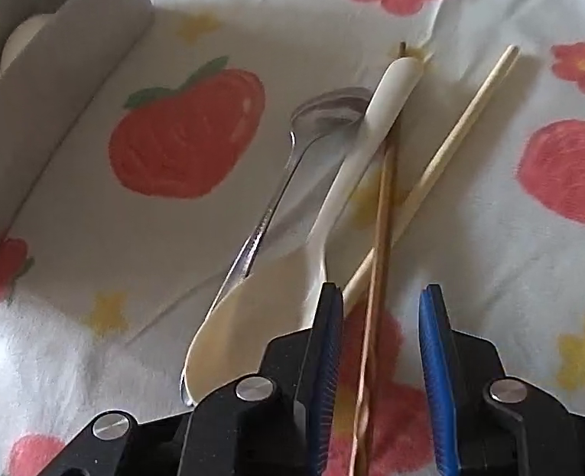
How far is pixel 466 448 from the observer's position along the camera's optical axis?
2.66 inches

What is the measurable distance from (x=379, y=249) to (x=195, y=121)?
0.348ft

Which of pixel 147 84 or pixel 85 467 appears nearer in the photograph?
pixel 85 467

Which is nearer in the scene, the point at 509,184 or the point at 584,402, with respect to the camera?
the point at 584,402

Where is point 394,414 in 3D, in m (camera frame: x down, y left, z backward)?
(0.053, -0.028, -0.131)

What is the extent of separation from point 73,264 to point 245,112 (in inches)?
3.92

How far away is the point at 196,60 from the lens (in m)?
0.23

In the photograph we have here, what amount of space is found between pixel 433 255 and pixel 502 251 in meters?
0.02

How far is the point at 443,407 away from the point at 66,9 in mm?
231

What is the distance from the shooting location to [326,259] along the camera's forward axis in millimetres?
159

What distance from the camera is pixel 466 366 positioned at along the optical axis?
8.6 cm

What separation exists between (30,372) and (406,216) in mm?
162

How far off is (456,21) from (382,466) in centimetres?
19.4

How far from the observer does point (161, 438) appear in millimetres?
78

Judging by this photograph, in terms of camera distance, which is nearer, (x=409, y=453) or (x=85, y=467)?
(x=85, y=467)

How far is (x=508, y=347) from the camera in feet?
0.43

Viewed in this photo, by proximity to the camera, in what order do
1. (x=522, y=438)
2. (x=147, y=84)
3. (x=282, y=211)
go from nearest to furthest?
(x=522, y=438)
(x=282, y=211)
(x=147, y=84)

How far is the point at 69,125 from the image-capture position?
22.5cm

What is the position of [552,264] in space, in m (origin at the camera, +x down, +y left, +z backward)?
(0.010, -0.084, -0.137)

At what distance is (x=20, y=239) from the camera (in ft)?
0.66

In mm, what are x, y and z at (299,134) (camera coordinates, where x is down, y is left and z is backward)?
(-42, -2, -187)

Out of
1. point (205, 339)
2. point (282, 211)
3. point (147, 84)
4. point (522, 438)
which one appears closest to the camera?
point (522, 438)

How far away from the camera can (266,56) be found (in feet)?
0.71
